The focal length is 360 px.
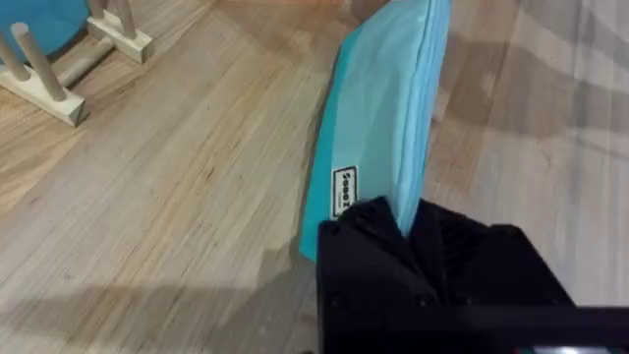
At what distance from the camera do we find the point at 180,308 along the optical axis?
0.704 feet

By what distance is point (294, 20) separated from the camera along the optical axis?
0.327 meters

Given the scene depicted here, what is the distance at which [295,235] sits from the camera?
0.825 ft

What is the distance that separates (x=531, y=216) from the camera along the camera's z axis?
0.322 meters

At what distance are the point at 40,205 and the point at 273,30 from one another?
0.220 meters

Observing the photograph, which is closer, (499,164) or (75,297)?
(75,297)

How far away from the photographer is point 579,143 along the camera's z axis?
380 mm

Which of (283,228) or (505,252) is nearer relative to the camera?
(505,252)

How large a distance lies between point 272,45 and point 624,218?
381 mm

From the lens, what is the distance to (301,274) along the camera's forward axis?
242mm

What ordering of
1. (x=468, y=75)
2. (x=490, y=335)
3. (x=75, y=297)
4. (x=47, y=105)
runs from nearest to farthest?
(x=490, y=335) → (x=75, y=297) → (x=47, y=105) → (x=468, y=75)

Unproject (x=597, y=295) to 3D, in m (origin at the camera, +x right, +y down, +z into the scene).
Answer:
(0.247, 0.099, 0.310)

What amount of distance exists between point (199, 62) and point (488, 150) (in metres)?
0.270

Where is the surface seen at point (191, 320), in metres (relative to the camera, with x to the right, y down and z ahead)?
(-0.072, 0.083, 0.214)

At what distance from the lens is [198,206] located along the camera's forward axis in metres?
0.240

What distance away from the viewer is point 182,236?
23.0cm

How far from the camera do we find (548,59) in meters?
0.421

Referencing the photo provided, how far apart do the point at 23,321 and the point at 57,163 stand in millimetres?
92

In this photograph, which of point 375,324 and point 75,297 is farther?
point 75,297

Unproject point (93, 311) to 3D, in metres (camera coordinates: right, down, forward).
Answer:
(-0.123, 0.073, 0.202)

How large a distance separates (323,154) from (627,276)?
0.315 meters

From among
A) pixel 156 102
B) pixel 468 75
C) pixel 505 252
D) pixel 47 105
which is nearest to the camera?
pixel 505 252

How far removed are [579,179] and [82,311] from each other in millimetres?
434
